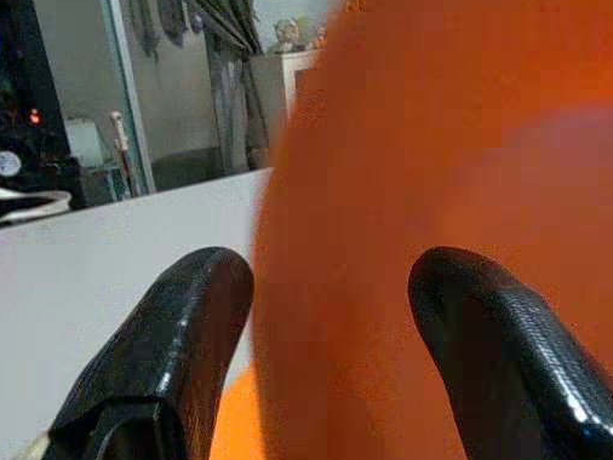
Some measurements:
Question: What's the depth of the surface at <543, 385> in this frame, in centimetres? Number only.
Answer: 6.1

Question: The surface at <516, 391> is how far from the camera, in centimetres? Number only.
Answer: 6.5

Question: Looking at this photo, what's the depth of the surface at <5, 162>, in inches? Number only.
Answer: 34.7

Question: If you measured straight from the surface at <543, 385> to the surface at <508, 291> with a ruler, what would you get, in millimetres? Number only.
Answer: 16

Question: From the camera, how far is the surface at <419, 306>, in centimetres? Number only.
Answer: 10.3

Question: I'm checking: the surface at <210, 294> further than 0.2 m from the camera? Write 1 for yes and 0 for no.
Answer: 0

